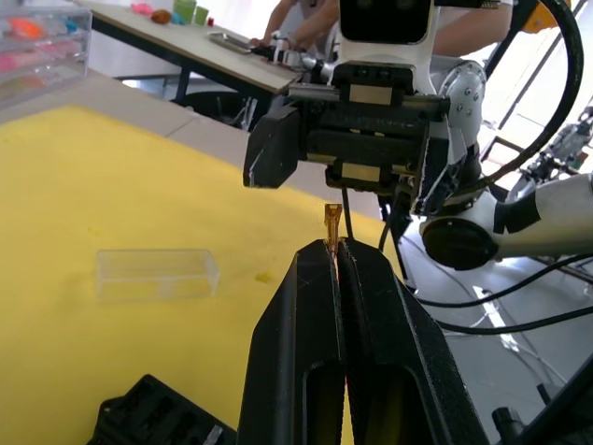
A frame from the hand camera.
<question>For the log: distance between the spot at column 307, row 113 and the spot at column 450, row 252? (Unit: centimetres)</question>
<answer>About 24.6 centimetres, straight-line.</answer>
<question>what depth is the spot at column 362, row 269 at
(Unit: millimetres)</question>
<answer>The camera is 76 millimetres from the spot at column 362, row 269.</answer>
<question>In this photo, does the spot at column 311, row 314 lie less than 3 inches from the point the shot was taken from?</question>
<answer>Yes.</answer>
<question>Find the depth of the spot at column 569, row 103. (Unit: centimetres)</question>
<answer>18.1 centimetres from the camera.</answer>
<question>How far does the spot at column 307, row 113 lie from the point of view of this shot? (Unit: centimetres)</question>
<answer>18.8 centimetres from the camera.</answer>
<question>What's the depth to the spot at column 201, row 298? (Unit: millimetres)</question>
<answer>Somewhere near 303 millimetres.</answer>
